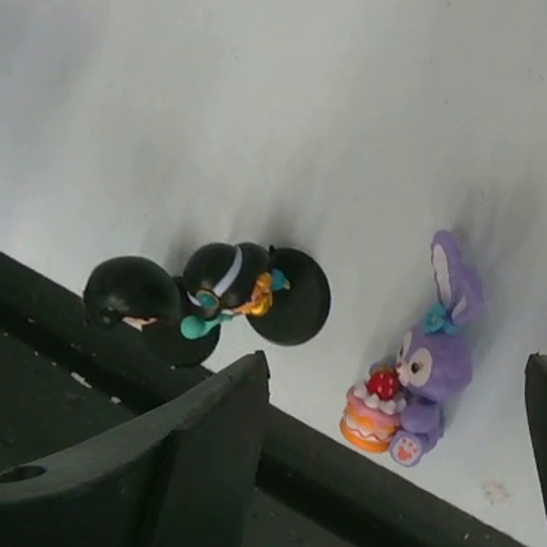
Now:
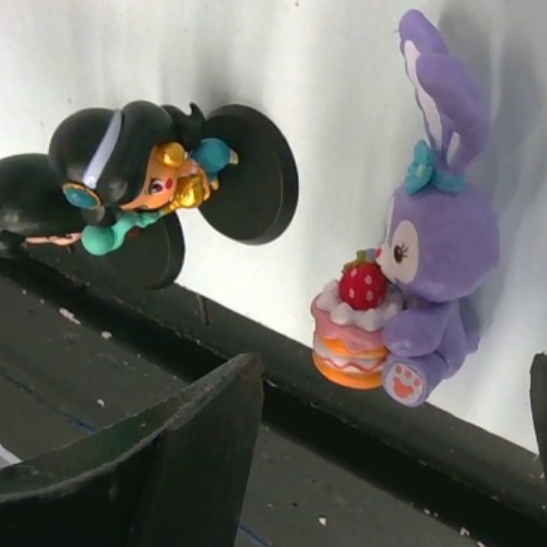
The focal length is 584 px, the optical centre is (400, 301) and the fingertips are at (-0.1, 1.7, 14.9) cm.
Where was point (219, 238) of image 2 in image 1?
[255, 337]
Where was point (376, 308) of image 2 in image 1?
[393, 400]
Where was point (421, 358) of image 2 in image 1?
[422, 435]
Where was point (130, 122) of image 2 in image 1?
[247, 257]
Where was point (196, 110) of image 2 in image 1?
[273, 250]
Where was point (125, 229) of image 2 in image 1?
[214, 324]
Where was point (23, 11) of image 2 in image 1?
[124, 148]
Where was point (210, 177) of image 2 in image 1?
[271, 296]
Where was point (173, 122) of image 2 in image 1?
[268, 259]
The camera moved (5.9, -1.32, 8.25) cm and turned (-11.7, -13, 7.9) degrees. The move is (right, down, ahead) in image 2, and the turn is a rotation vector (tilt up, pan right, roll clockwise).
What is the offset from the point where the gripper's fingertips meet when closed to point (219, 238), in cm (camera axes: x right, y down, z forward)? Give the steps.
Same point in image 1: (255, 337)
Lens distortion: small
Without the rotation = (255, 337) rotated by (11.7, 13, -7.9) degrees = (388, 228)
Parallax in x = 388 - 219 = 169 px
Pixels from centre = 388 - 400 = -12 px
Depth = (focal length * move right - pixels from centre * move ahead) / parallax = (584 * 5.9 - (-12) * 8.25) / 169 = (3445.6 - (-99)) / 169 = 3544.6 / 169 = 21.0 cm
Right of the camera = (x - centre x) * depth / focal length = (219 - 400) * 21.0 / 584 = -6.5 cm
Down from the camera = (y - centre y) * depth / focal length = (238 - 301) * 21.0 / 584 = -2.3 cm
From the fingertips = (right, down, depth) - fingertips = (-6.5, -2.3, 21.0) - (-0.1, 1.7, 14.9) = (-6.4, -4.0, 6.1) cm
Is that point where the fingertips would close? no
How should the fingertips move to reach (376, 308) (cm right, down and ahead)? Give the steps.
Same point in image 1: (393, 400)
Lens distortion: small
Without the rotation = (393, 400) rotated by (11.7, 13, -7.9) degrees = (532, 271)
Parallax in x = 532 - 376 = 156 px
Pixels from centre = 532 - 400 = 132 px
Depth = (focal length * move right - pixels from centre * move ahead) / parallax = (584 * 5.9 - 132 * 8.25) / 156 = (3445.6 - 1089) / 156 = 2356.6 / 156 = 15.1 cm
Right of the camera = (x - centre x) * depth / focal length = (376 - 400) * 15.1 / 584 = -0.6 cm
Down from the camera = (y - centre y) * depth / focal length = (308 - 301) * 15.1 / 584 = 0.2 cm
From the fingertips = (right, down, depth) - fingertips = (-0.6, 0.2, 15.1) - (-0.1, 1.7, 14.9) = (-0.5, -1.5, 0.2) cm
Is that point where the fingertips would close? maybe
